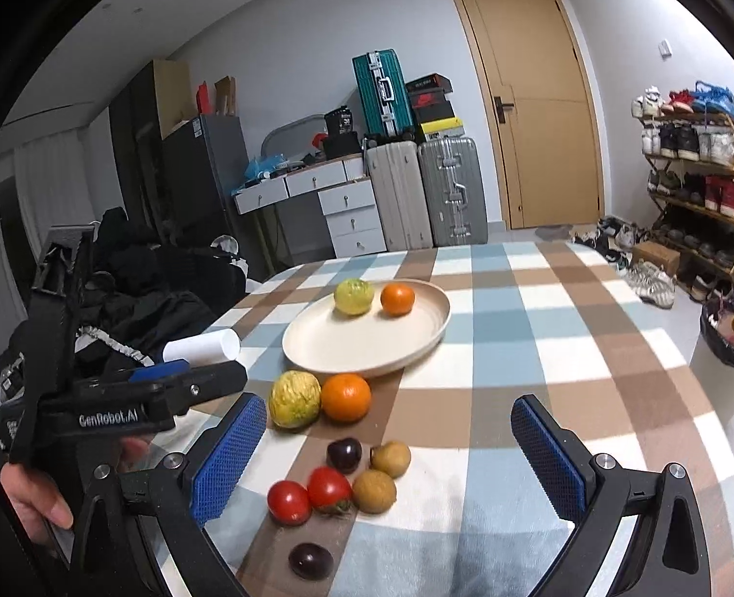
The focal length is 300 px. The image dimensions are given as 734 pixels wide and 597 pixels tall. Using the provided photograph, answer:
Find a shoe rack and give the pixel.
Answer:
(693, 184)

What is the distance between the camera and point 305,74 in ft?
7.01

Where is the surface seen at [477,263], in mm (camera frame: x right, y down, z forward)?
(197, -65, 506)

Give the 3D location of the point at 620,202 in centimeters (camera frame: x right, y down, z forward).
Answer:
(237.2, -97.2, 194.4)

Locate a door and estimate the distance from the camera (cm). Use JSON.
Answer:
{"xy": [535, 106], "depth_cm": 194.8}

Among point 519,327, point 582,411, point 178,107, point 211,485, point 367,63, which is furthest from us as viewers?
point 178,107

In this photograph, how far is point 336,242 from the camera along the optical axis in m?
2.19

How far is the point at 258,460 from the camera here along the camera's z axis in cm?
22.1

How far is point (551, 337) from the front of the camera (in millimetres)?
273

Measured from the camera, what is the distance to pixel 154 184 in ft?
7.44

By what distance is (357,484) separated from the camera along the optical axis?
162mm

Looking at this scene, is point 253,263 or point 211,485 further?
point 253,263

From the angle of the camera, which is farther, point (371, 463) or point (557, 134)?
point (557, 134)

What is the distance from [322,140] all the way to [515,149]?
168.7 cm

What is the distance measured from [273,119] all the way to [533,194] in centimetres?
256.6

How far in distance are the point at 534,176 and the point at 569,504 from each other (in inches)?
115.74

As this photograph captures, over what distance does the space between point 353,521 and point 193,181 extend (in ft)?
8.93

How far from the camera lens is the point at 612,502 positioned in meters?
0.04

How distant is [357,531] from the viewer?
149 mm
